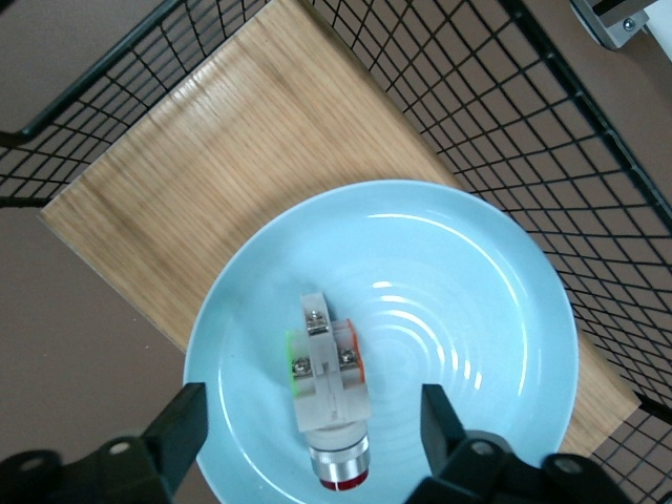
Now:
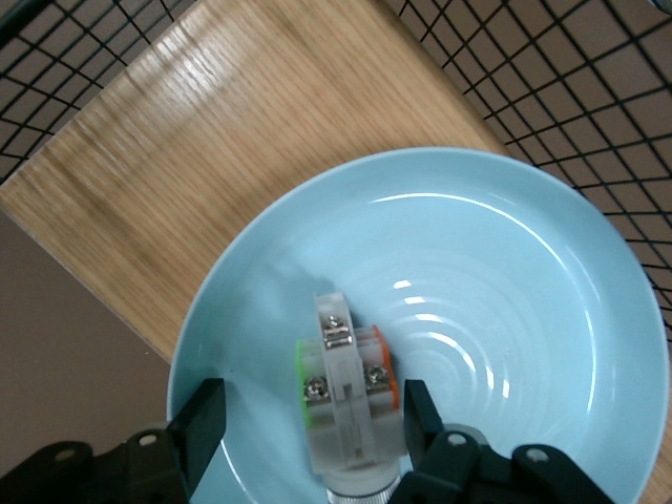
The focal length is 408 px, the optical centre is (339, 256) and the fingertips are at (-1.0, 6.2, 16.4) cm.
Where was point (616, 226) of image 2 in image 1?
[536, 241]
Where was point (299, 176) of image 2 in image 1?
[289, 200]
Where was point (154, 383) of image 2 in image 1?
[166, 367]
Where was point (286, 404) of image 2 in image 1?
[277, 379]
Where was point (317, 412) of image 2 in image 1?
[302, 384]
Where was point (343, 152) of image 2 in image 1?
[324, 180]
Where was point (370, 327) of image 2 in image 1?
[344, 319]
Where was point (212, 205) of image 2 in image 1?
[218, 222]
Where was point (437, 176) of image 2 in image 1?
[398, 201]
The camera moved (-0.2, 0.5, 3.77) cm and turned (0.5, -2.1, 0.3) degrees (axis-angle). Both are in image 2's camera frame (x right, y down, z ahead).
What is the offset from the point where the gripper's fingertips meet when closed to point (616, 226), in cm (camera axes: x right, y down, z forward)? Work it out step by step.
Same point in image 1: (536, 241)
Lens distortion: small
With the camera's turn undone = (536, 241) rotated by (-0.5, 2.1, -0.3) degrees = (555, 243)
Shift in x = 555 - 616 = -61 px
Pixels from centre = 555 - 339 = 216 px
Depth = (focal length * move right - pixels from centre * move ahead) / shift = (408 * (-0.2) - 216 * 3.77) / (-61) = (-81.6 - 814.32) / (-61) = -895.92 / (-61) = 14.7 cm
Right of the camera = (x - centre x) * depth / focal length = (616 - 339) * 14.7 / 408 = 10.0 cm
Down from the camera = (y - centre y) * depth / focal length = (226 - 256) * 14.7 / 408 = -1.1 cm
Offset = (right, down, depth) - fingertips = (10.0, -1.1, 14.7) - (-1.0, 6.2, 16.4) = (11.0, -7.3, -1.7) cm
If I closed now, would that point be between the fingertips? no
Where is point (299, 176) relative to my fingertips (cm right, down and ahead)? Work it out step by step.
Same point in image 1: (289, 200)
Lens distortion: small
With the camera's turn undone = (289, 200) rotated by (-0.5, 2.1, -0.3) degrees = (304, 204)
Shift in y = 204 - 176 = 28 px
Pixels from centre = 204 - 256 = -52 px
Depth = (focal length * move down - pixels from centre * move ahead) / shift = (408 * 0.5 - (-52) * 3.77) / 28 = (204 - (-196.04)) / 28 = 400.04 / 28 = 14.3 cm
Right of the camera = (x - centre x) * depth / focal length = (299 - 339) * 14.3 / 408 = -1.4 cm
Down from the camera = (y - centre y) * depth / focal length = (176 - 256) * 14.3 / 408 = -2.8 cm
Offset = (right, down, depth) - fingertips = (-1.4, -2.8, 14.3) - (-1.0, 6.2, 16.4) = (-0.4, -9.0, -2.1) cm
If I closed now, would that point be between the fingertips? no
